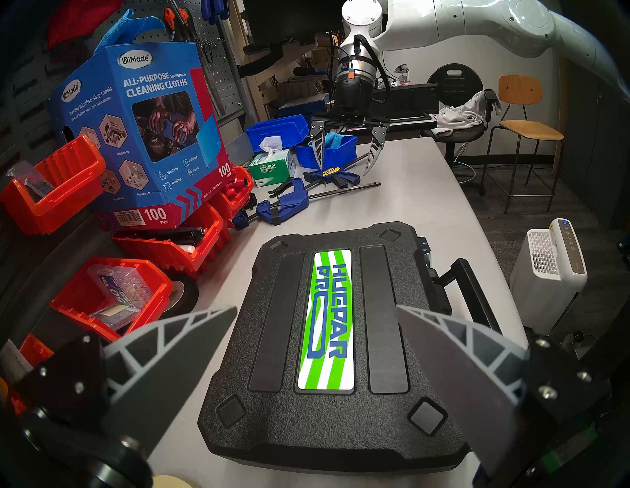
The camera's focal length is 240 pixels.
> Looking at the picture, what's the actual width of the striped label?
Looks like 1.7 inches.
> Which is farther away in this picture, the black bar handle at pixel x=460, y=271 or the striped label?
The black bar handle is further.
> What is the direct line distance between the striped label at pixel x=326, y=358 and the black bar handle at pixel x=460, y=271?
6.8 inches
